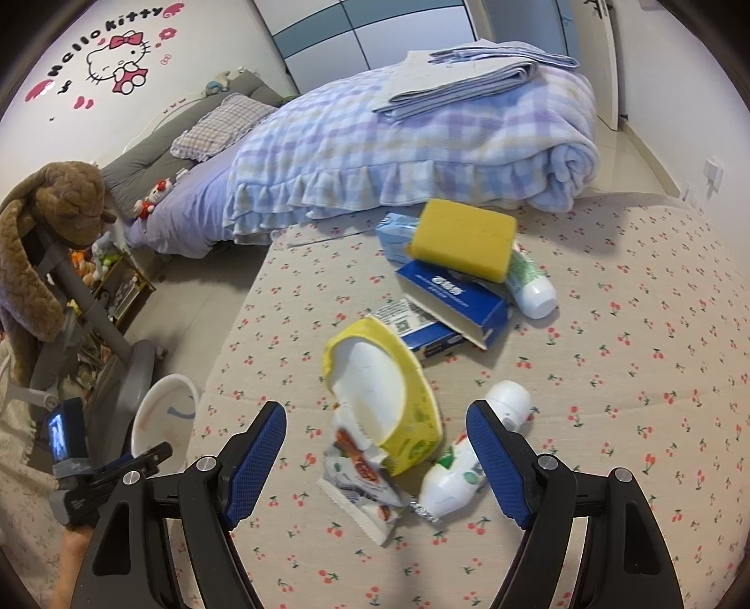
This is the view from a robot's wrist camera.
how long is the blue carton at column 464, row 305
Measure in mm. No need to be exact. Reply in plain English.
Around 104 mm, longest side.
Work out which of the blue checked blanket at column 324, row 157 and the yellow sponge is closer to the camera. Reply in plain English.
The yellow sponge, by the look of it.
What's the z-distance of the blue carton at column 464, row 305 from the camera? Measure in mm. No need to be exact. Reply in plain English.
About 230 mm from the camera.
